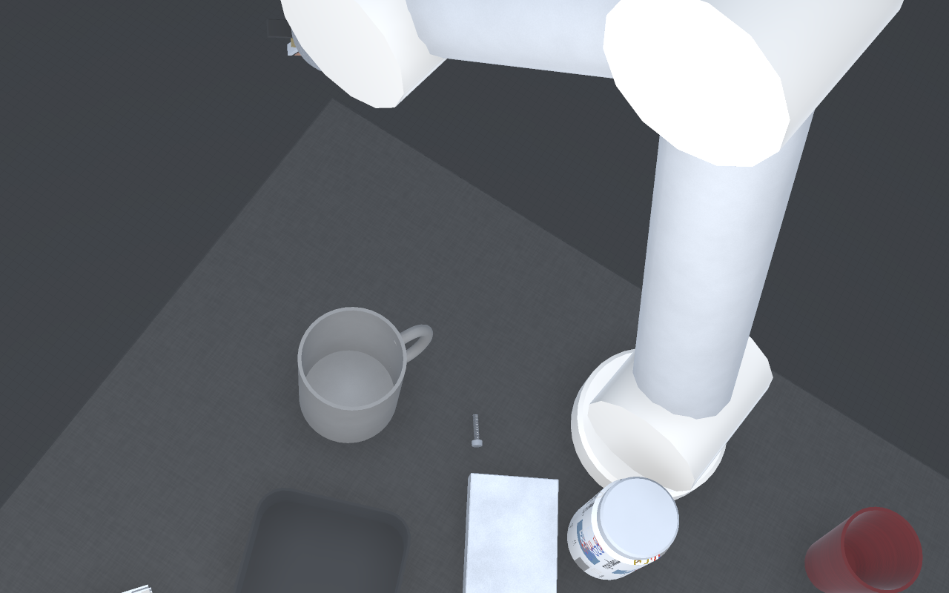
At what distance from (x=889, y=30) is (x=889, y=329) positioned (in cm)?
65.8

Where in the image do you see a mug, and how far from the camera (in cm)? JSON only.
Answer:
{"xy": [354, 372], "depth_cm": 101.3}

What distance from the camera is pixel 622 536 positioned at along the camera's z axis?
87.5 centimetres

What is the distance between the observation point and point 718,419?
2.903 feet

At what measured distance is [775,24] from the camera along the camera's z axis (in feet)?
1.628

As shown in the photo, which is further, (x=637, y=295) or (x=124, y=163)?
(x=124, y=163)

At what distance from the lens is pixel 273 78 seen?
2.038 meters

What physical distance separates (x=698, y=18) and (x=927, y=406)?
1.661m

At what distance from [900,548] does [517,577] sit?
0.326 m

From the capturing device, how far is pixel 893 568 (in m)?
0.954

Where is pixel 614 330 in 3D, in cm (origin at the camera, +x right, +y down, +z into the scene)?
(13.3, 3.2, 106.7)

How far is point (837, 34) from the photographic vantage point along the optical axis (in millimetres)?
519

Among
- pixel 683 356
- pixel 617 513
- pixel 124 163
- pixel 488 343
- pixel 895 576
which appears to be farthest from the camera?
pixel 124 163

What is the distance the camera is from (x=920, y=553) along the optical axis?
3.033 feet

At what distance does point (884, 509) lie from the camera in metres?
0.934

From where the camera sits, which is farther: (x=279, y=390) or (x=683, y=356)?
(x=279, y=390)

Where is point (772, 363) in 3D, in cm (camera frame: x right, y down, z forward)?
(52.5, 11.8, 196.6)

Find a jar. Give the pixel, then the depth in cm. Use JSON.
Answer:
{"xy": [623, 528], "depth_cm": 87.8}

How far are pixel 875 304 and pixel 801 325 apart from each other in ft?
0.511
